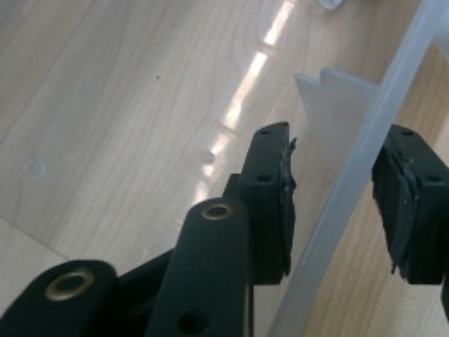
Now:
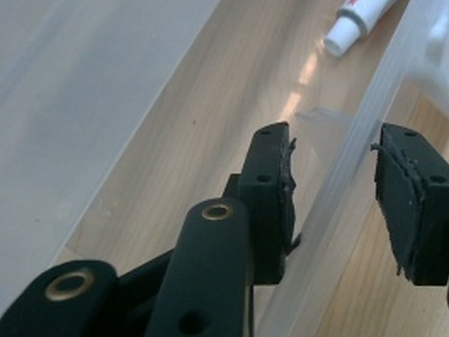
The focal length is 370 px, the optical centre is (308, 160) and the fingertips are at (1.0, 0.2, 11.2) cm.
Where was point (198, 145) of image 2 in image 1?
[162, 105]
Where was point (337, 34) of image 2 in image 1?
out of view
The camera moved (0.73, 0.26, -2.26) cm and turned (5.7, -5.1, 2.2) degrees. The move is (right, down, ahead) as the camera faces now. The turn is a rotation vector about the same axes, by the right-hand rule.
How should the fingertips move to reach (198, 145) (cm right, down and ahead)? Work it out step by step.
Same point in image 1: (162, 105)
Lens distortion: small
With the camera's turn undone = (162, 105) rotated by (-5.7, 5.1, -2.2) degrees = (199, 148)
Parallax in y = 148 - 145 = 3 px, too small to triangulate
Depth ≈ 21.4 cm
Right of the camera = (x - centre x) · depth / focal length = (198 - 308) · 21.4 / 370 = -6.4 cm
Down from the camera = (y - centre y) · depth / focal length = (145 - 160) · 21.4 / 370 = -0.9 cm
Offset = (right, down, depth) - fingertips = (-6.4, -0.9, 21.4) - (1.0, 0.2, 11.2) = (-7.4, -1.1, 10.2) cm
Between the fingers? no
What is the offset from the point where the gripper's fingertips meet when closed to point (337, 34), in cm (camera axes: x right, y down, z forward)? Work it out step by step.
Same point in image 1: out of view, so can't triangulate
Depth ≈ 19.6 cm
Right of the camera = (x - centre x) · depth / focal length = (337 - 308) · 19.6 / 370 = 1.5 cm
Down from the camera = (y - centre y) · depth / focal length = (34 - 160) · 19.6 / 370 = -6.7 cm
Offset = (right, down, depth) - fingertips = (1.5, -6.7, 19.6) - (1.0, 0.2, 11.2) = (0.5, -6.9, 8.4) cm
Between the fingers? no
